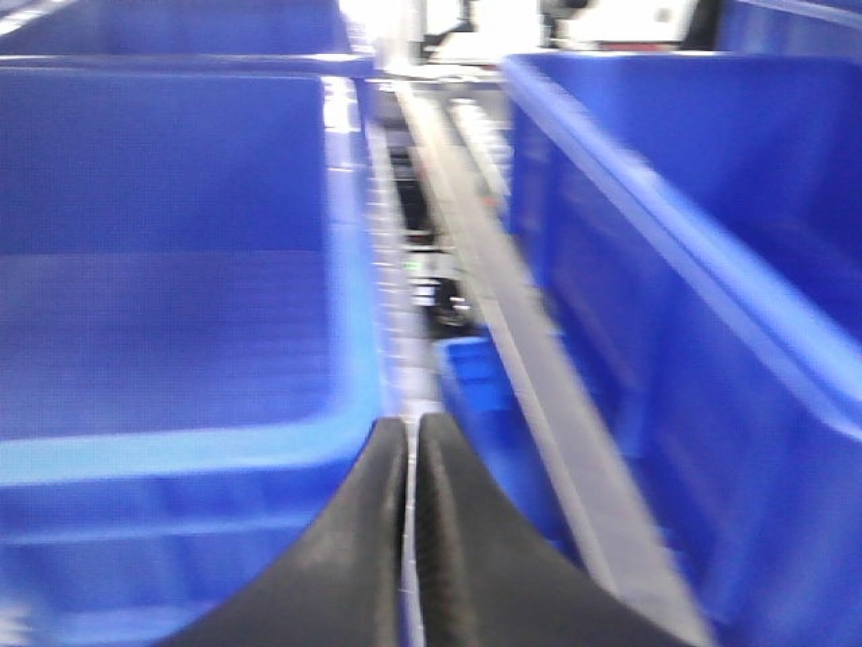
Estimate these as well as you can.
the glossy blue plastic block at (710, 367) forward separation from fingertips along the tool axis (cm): 16
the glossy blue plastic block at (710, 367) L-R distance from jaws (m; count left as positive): -0.13
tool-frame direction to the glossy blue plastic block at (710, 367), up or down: down
